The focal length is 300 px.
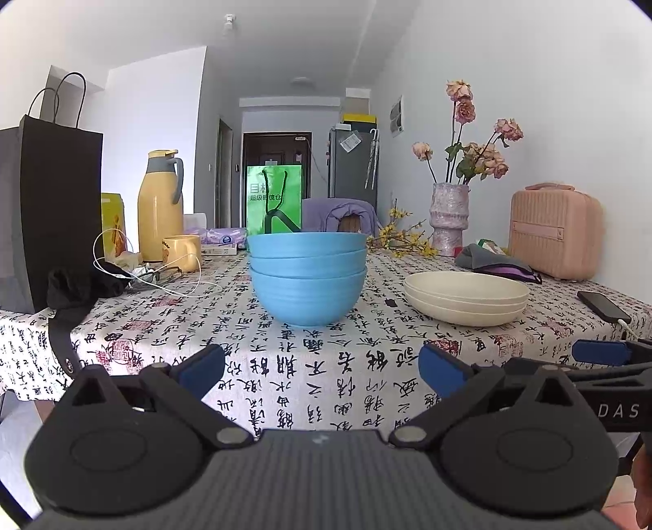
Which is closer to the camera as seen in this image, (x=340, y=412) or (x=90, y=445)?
(x=90, y=445)

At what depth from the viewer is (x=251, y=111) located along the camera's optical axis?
4592 mm

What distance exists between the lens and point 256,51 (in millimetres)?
2725

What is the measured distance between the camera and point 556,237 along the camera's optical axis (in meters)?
0.59

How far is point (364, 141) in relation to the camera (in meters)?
3.24

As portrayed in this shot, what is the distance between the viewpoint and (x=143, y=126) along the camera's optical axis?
259.1cm

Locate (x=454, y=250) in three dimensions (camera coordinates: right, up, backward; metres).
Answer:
(0.419, 0.066, -0.904)

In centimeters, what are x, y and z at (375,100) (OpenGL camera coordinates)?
(64.9, 207.2, -324.1)

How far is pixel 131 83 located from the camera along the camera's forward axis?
8.067 ft

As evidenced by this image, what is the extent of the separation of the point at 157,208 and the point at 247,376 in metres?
0.61

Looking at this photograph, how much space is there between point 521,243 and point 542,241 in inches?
4.17

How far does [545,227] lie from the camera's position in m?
0.64

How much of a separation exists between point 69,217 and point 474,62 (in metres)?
1.70

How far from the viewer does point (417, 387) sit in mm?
310

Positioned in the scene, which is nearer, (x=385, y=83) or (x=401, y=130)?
(x=401, y=130)

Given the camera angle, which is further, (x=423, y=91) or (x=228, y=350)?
(x=423, y=91)

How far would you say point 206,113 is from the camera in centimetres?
290.9

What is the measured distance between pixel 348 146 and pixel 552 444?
354.2 centimetres

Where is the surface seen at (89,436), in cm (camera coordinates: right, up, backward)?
(-5.2, -3.7, -4.5)

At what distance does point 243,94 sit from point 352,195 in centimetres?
254.2

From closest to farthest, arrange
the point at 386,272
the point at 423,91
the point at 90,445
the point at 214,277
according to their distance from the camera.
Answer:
the point at 90,445, the point at 214,277, the point at 386,272, the point at 423,91

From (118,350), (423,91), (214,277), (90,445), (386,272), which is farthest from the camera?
(423,91)

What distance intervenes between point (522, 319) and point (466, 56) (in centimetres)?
151.9
